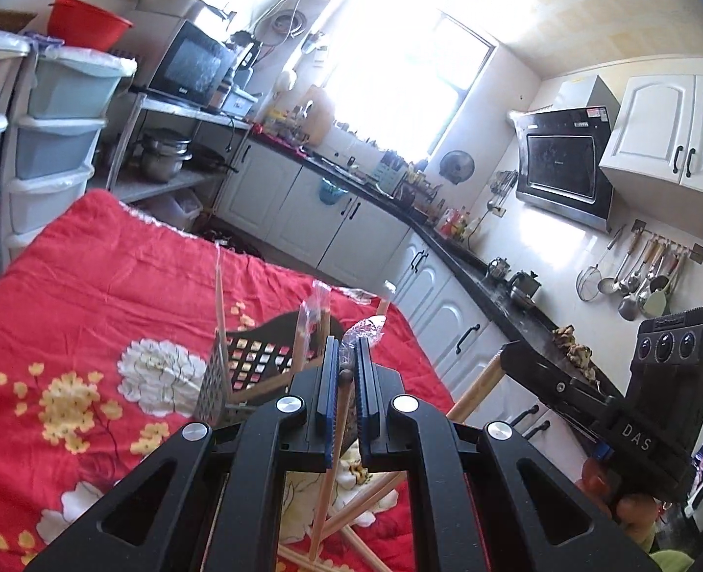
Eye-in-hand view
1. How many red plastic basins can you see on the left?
There is one red basin.
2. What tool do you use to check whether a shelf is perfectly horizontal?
A spirit level.
3. The spot at pixel x=519, y=239 — depth? (in cm) Leave out the unit.
169
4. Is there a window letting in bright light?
Yes, there is.
5. am i right that the spot at pixel x=178, y=146 is further from camera than the spot at pixel x=182, y=296
Return a boolean.
True
6. camera distance: the red floral cloth at x=112, y=276 less than the spot at pixel x=225, y=301? Return a boolean.
True
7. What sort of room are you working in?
A kitchen.
8. Compute the depth of the spot at pixel x=295, y=193 in camera coordinates. (in cm) Leave out the unit.
184
